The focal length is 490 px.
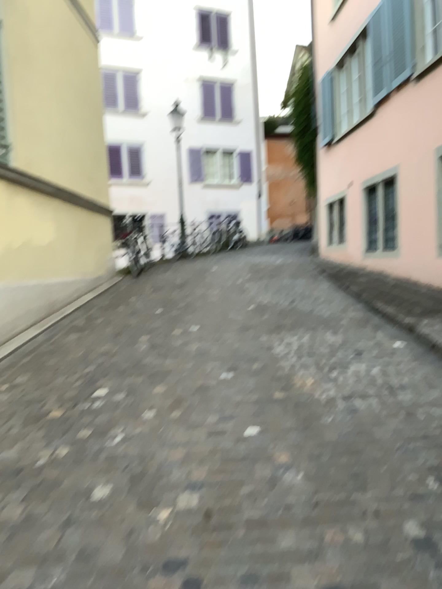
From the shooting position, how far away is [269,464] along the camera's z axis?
8.25 ft

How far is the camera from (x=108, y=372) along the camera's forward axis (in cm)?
388

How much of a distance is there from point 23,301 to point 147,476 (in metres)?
2.89

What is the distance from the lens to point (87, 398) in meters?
3.40

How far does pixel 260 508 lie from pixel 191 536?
34 cm

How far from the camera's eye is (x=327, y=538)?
77.6 inches

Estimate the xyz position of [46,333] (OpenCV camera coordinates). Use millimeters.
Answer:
(-1706, 447, 4840)

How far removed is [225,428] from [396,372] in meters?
1.56

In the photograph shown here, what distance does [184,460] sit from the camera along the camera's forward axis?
2576 millimetres

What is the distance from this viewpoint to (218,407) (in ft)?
10.7

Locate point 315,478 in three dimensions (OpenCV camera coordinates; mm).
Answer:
(463, 925, 2396)

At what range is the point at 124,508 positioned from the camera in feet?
7.19

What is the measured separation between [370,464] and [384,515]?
0.42 metres

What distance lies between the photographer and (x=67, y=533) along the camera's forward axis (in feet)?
6.70

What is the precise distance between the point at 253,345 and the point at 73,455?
2303 millimetres

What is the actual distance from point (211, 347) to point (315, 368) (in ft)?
3.39

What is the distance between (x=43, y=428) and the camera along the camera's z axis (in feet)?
9.82

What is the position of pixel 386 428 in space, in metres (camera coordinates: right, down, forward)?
(0.98, 0.82, 2.89)
